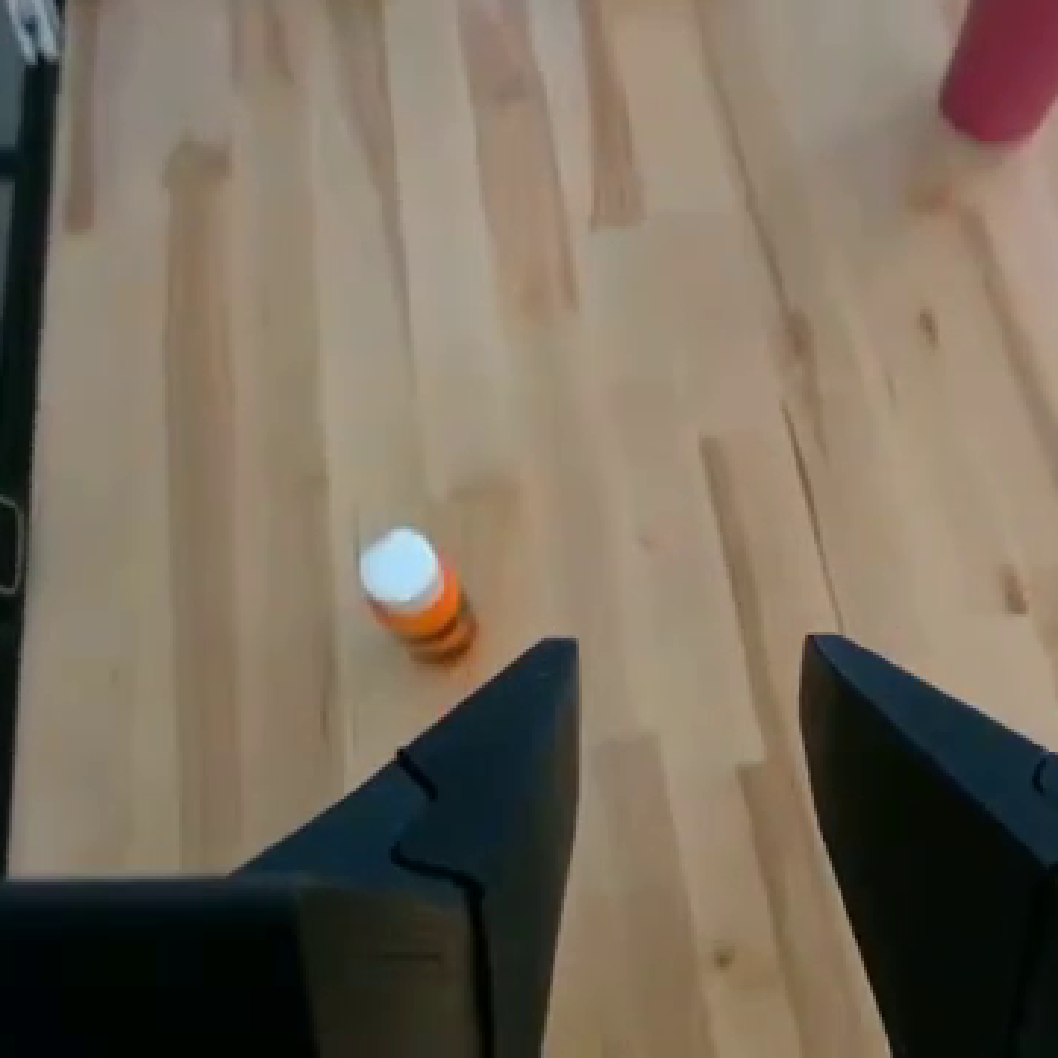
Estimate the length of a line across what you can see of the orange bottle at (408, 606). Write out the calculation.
Physical span ≈ 3.2 cm
Endpoints: (385, 627), (451, 569)
Span in pixels = √((451 − 385)² + (627 − 569)²) = 88 px
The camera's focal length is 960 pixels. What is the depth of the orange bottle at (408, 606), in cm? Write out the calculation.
Depth = focal length × physical span ÷ span in pixels = 960 × 3.2 ÷ 88 = 34.9 cm
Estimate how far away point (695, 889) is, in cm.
38.9
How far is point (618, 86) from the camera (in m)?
0.54
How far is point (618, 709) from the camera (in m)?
0.42
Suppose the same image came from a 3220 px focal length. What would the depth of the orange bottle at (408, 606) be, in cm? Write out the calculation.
Depth = focal length × physical span ÷ span in pixels = 3220 × 3.2 ÷ 88 = 117.1 cm
